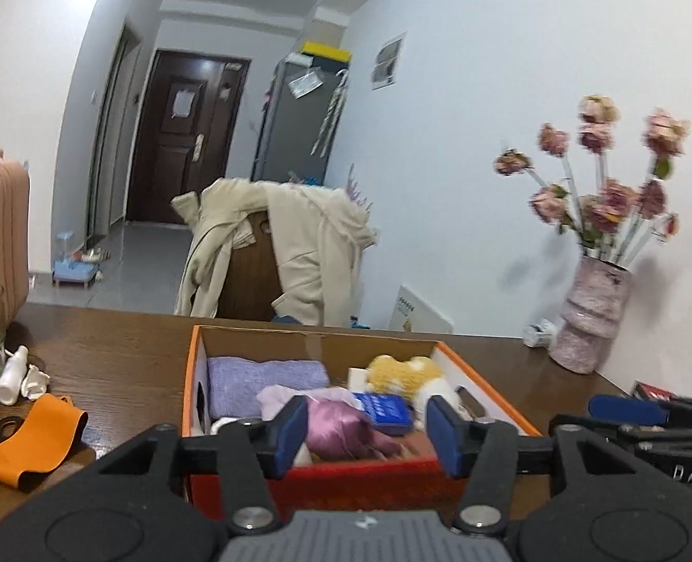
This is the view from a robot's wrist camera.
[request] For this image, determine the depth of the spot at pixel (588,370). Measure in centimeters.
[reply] 70.8
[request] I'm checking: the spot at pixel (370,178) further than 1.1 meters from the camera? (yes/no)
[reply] Yes
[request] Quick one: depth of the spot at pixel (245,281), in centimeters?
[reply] 111.5
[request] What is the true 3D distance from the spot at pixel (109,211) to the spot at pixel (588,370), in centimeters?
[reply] 416.5
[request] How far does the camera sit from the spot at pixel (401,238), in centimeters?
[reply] 174.9
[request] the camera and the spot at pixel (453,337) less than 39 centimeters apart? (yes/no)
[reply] No
